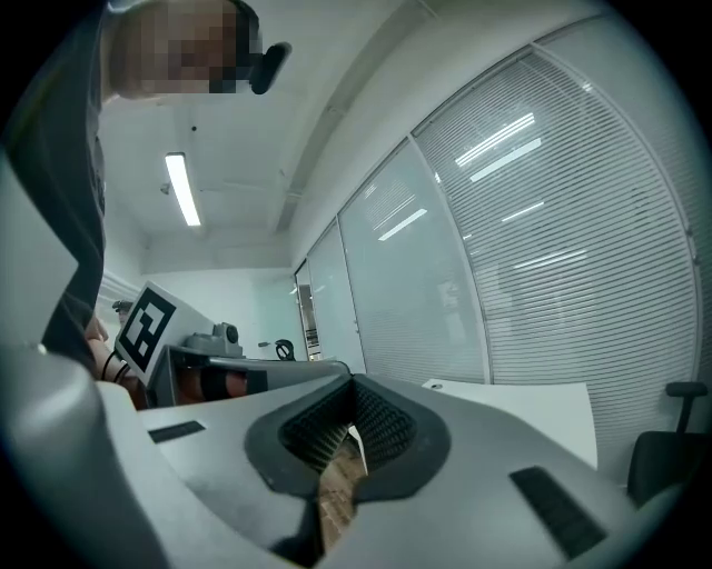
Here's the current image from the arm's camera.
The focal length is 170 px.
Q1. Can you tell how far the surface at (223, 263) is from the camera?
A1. The range from the camera to the surface at (223, 263) is 9 ft.

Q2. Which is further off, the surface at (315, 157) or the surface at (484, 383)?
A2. Of the surface at (315, 157) and the surface at (484, 383), the one sitting further away is the surface at (315, 157).

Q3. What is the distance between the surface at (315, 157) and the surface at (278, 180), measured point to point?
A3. Measured in 3D, the distance from the surface at (315, 157) to the surface at (278, 180) is 2 ft.

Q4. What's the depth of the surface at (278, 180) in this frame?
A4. The surface at (278, 180) lies at roughly 7 ft from the camera.

